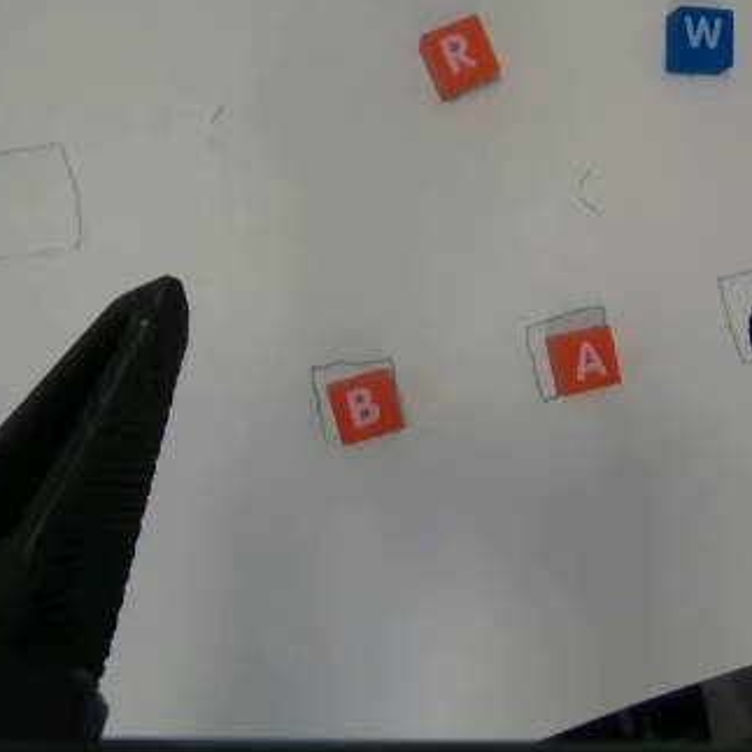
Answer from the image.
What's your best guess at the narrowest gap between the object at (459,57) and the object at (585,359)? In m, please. About 0.126 metres
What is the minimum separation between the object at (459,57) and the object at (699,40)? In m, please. About 0.091 metres
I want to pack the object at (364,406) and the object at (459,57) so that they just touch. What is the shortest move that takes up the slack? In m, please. About 0.137 metres
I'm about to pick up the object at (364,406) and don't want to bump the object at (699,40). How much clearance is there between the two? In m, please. About 0.212 metres
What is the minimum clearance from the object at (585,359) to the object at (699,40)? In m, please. About 0.137 metres
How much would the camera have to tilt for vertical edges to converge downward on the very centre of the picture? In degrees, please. About 6°
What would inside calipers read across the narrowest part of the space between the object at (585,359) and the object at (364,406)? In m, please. About 0.078 metres
